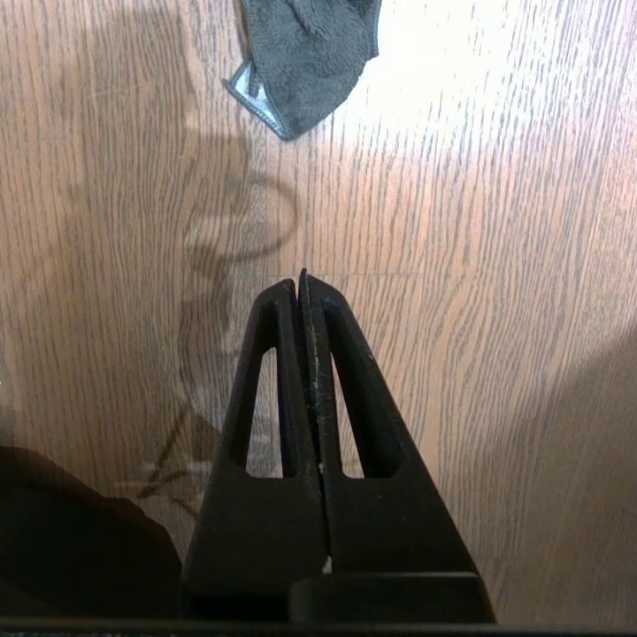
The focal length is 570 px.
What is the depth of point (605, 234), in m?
0.434
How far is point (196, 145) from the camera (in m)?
0.430
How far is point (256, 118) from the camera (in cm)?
42.1
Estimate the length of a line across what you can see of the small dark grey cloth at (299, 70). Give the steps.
Actual size ~ 8.7 cm
Edges: (237, 70), (362, 70)
Apparent size = 362 - 237 = 125 px
